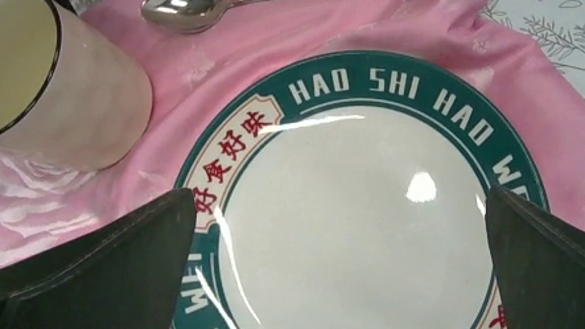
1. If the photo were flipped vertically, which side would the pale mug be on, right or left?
Left.
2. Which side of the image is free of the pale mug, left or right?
Right.
